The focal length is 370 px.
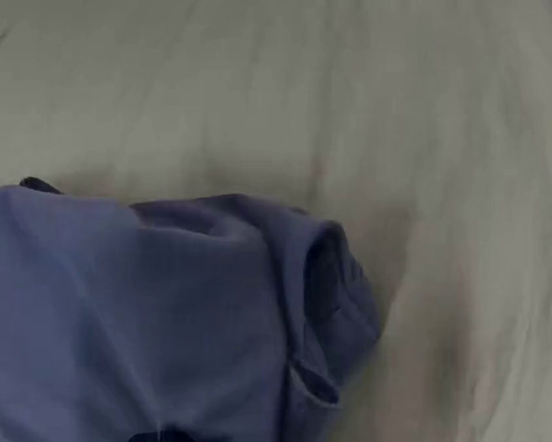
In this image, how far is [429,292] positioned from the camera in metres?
0.11

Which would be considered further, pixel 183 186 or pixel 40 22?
pixel 40 22

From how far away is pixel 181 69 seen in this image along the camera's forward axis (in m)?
0.18

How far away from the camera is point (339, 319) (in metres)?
0.11

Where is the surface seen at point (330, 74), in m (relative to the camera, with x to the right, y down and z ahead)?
(0.026, -0.061, 0.154)

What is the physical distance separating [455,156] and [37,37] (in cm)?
33.6

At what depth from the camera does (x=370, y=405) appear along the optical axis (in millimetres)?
100

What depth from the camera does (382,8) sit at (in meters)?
0.17

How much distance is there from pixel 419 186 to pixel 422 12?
0.10 m

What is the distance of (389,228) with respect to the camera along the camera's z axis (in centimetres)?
12.0

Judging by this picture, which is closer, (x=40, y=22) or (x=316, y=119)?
(x=316, y=119)

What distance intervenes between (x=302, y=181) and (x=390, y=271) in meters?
0.04

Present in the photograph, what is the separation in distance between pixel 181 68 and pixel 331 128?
0.289 feet

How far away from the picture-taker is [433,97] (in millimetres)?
139

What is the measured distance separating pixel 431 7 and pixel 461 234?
0.386 feet

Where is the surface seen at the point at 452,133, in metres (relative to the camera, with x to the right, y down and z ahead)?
(0.066, -0.033, 0.131)

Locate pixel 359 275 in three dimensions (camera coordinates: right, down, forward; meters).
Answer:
(0.026, 0.016, 0.115)

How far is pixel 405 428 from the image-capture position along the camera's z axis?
3.72 inches

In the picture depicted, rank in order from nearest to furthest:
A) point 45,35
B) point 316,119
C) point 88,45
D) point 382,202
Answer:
point 382,202 → point 316,119 → point 88,45 → point 45,35

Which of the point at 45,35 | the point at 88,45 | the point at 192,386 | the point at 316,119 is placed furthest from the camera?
the point at 45,35

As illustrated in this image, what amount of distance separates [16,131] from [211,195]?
169mm

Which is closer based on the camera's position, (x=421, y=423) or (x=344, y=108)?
(x=421, y=423)

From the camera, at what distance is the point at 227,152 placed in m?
0.15
